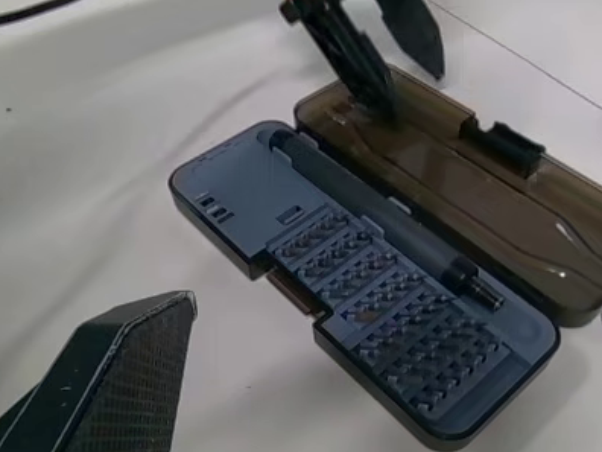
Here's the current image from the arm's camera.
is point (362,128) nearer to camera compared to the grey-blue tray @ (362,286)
No

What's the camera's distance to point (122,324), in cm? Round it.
8 centimetres

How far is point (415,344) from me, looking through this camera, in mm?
245 millimetres

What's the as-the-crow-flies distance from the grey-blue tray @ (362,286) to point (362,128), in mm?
113 millimetres

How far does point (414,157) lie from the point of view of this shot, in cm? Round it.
33 centimetres

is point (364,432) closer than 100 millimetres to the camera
No

